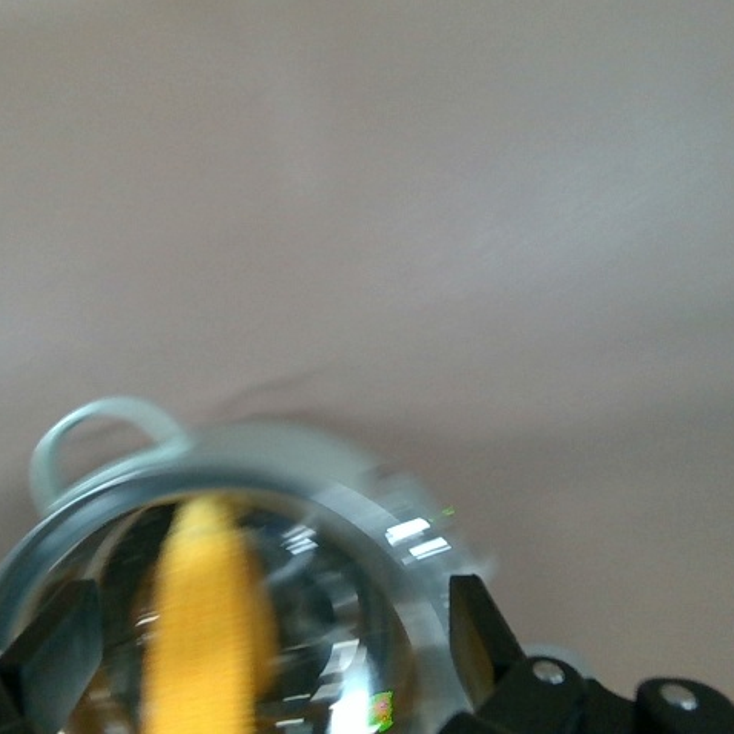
How far do I shift left or right to line up with the pale loop handle at (x=145, y=415) (inches)? A rough figure will do. Reply in plain English.
Relative to the jaws, the side-to-side position of the pale loop handle at (x=145, y=415) is 4 in to the left.
Would the hand remain short of the pale loop handle at (x=145, y=415) following a 15 in forward move along its axis?
No
